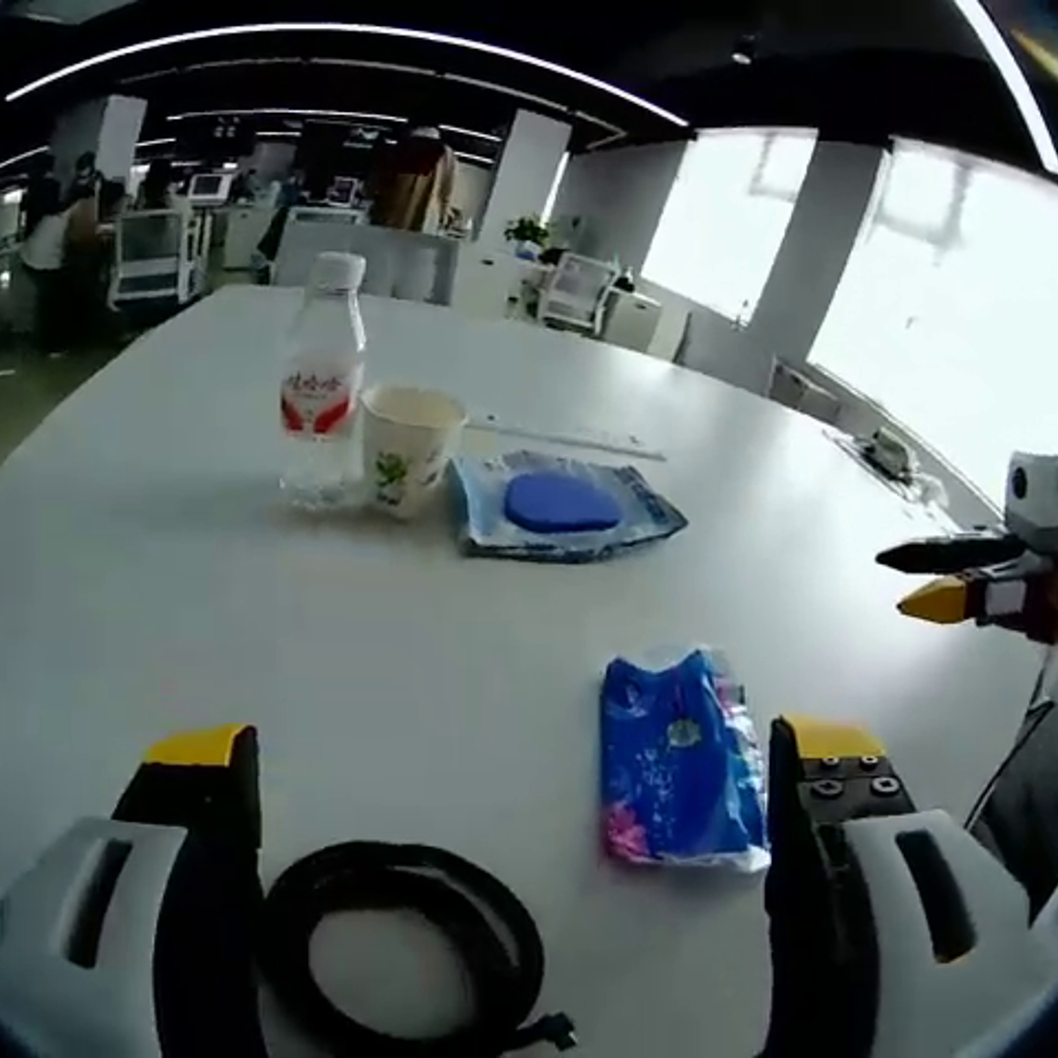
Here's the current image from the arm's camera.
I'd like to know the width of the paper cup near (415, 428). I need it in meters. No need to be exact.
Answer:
0.06 m
